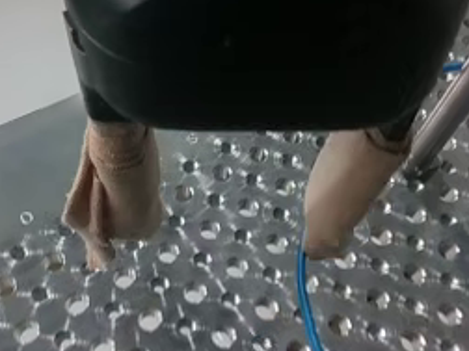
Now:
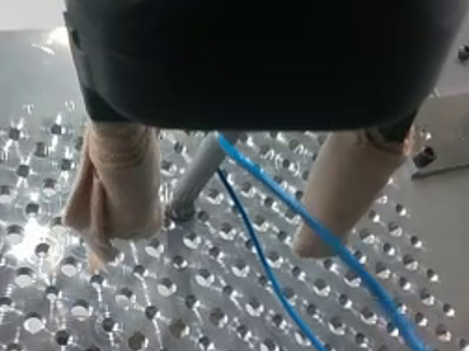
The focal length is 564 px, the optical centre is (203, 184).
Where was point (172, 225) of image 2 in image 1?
[420, 186]
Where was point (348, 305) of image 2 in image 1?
out of view
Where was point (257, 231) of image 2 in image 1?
out of view
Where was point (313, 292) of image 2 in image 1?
out of view
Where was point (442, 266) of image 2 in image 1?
out of view
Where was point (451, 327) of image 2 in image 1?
out of view
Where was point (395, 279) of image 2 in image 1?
out of view
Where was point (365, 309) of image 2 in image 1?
out of view
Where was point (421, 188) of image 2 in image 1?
out of view
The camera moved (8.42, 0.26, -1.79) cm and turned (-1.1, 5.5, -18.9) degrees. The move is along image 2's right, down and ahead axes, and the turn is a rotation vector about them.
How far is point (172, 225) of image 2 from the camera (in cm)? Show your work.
In image 1: (420, 186)
Lens distortion: small
Without the rotation = (420, 186) rotated by (1.1, -5.5, 18.9) degrees = (351, 235)
Shift in x = 351 − 172 = 179 px
Pixels from centre = 351 − 203 = 148 px
Depth = (focal length × move right − pixels from centre × move ahead) / shift = (564 × 8.42 − 148 × (-1.79)) / 179 = (4748.88 − (-264.92)) / 179 = 5013.8 / 179 = 28.0 cm
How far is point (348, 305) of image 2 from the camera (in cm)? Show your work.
In image 1: out of view, so can't triangulate
Estimated depth ≈ 29.3 cm
